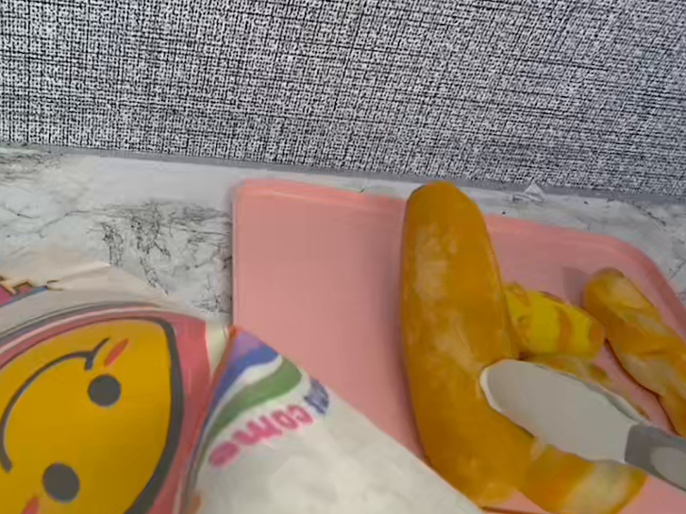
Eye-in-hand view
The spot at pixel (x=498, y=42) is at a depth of 0.622 m.
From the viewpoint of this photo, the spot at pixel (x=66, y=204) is 0.470 m away.
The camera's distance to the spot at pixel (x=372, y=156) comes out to 0.662 m.
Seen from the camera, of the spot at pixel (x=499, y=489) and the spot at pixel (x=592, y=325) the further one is the spot at pixel (x=592, y=325).
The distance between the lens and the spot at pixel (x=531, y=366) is 0.401 m.
